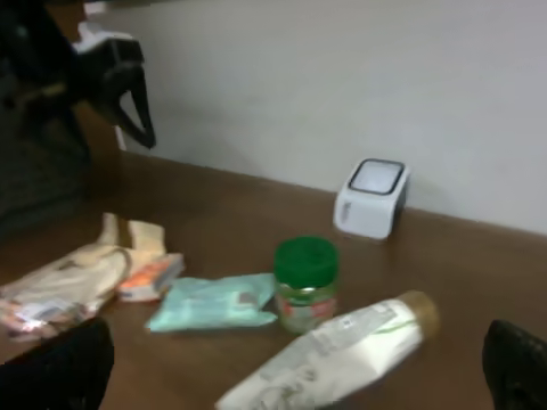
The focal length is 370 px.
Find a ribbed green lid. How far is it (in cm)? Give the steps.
Position in the image: (304, 261)
Opposite edges: (275, 262), (337, 262)
Span in pixels = 337 - 275 = 62 px
True span ≈ 6.1 cm
Distance from the camera = focal length * true span / span in pixels = 370 * 6.1 / 62 = 36.4 cm
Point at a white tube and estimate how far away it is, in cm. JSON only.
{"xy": [350, 351], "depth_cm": 31.6}
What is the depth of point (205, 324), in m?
0.379
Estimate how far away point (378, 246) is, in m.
0.543
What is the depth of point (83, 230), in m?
0.623
